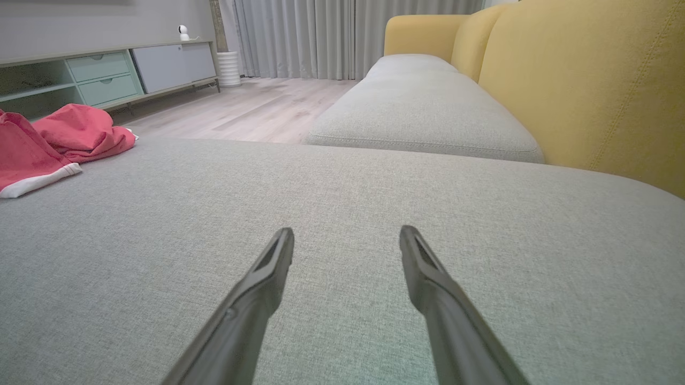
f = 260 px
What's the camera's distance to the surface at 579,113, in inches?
Roughly 19.8 inches
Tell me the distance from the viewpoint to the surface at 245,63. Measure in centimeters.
Roughly 371.1 centimeters
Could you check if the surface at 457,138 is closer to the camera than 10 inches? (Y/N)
N
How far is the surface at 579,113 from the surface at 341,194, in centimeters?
Roughly 55.0 centimeters
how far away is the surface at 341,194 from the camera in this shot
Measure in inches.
Roughly 11.2 inches
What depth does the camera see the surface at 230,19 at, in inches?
Roughly 130.1 inches
